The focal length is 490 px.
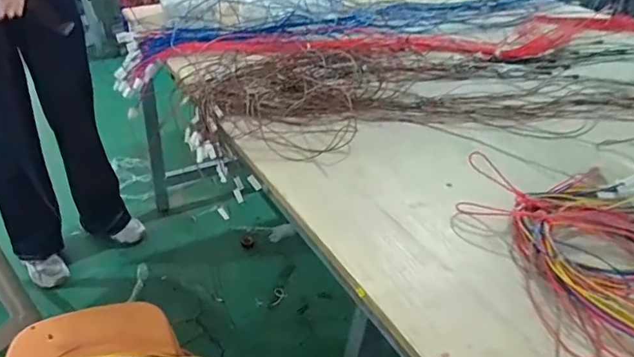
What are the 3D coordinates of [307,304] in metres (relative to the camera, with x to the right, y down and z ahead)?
(-0.032, 0.368, 1.424)

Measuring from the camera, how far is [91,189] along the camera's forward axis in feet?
4.772

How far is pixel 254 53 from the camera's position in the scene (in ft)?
3.458

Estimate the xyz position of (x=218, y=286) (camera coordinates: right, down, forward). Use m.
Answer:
(-0.287, 0.313, 1.383)

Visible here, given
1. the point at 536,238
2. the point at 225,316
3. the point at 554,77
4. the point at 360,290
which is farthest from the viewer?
the point at 225,316

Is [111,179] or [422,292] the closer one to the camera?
[422,292]

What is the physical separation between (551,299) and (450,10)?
1.070 m

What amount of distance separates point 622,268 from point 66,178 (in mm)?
1336

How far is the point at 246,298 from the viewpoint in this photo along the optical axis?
1.386 metres

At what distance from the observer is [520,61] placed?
1.196m

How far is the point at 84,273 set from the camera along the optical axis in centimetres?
145.4

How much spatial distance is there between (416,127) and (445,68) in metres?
0.257

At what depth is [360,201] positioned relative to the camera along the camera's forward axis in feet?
2.331

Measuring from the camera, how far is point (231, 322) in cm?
135.2

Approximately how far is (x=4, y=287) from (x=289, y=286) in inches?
29.79

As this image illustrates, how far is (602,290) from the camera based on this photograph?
593 millimetres

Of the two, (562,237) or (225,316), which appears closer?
(562,237)

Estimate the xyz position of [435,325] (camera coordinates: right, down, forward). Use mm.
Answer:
(122, 155, 532)

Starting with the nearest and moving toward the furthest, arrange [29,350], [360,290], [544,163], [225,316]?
[360,290], [29,350], [544,163], [225,316]

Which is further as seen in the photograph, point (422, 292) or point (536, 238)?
point (536, 238)

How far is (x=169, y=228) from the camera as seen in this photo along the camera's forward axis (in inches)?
64.04

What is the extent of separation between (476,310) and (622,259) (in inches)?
8.94

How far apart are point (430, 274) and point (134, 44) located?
879 millimetres
